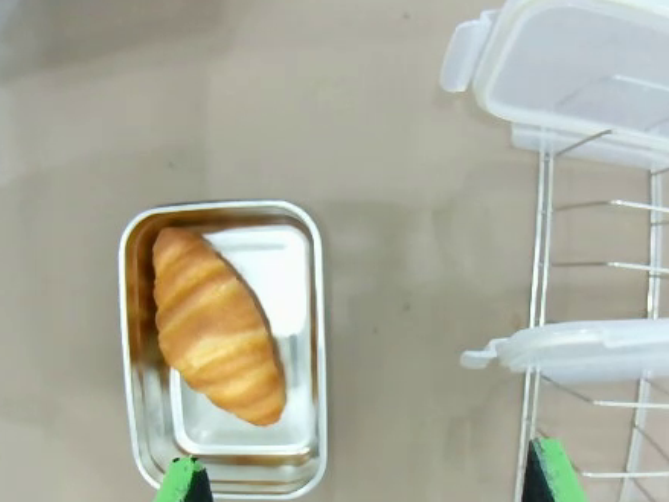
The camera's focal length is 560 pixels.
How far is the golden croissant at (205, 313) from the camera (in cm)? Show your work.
Real size ≈ 13.1 cm
Endpoints: (176, 230), (243, 418)
Size in the image = sqrt((243 - 176)^2 + (418 - 230)^2) = 200 px
Distance = focal length * real size / size in the image = 560 * 13.1 / 200 = 36.7 cm
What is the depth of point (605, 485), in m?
0.40
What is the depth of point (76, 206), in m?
0.37
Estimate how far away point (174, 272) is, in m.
0.34
